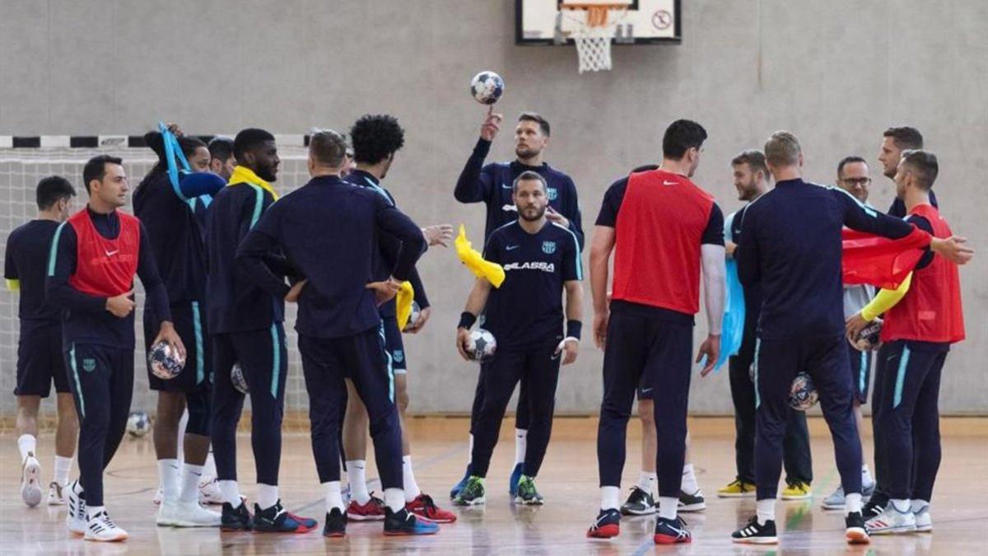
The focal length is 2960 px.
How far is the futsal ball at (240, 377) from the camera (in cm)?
1509.4
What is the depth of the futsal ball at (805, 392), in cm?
1432.8
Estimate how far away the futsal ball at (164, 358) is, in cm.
1518.7
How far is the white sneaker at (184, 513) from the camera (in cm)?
1590.6
